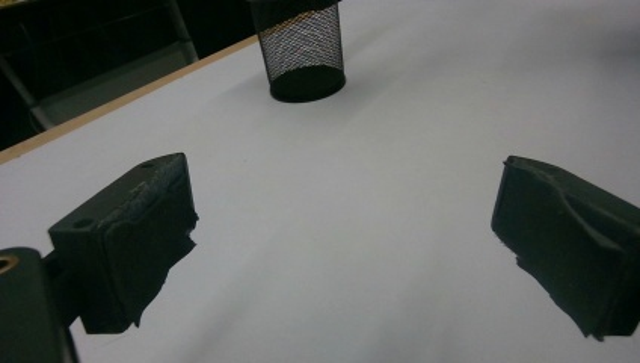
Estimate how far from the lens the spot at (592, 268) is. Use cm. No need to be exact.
6 cm
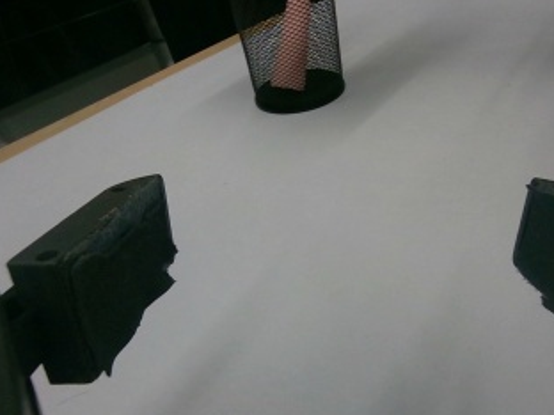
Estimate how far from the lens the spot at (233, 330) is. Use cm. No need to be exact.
17 cm
